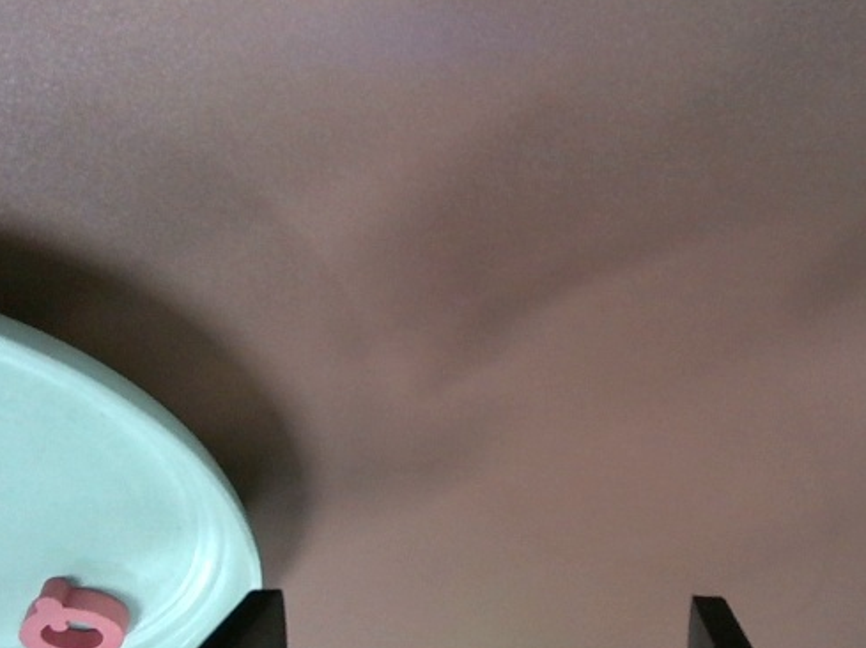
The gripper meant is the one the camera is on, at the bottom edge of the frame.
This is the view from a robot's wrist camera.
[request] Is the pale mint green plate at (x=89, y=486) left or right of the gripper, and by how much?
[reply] About 12.7 cm left.
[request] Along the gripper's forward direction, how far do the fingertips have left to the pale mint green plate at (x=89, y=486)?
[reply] 4.8 cm.
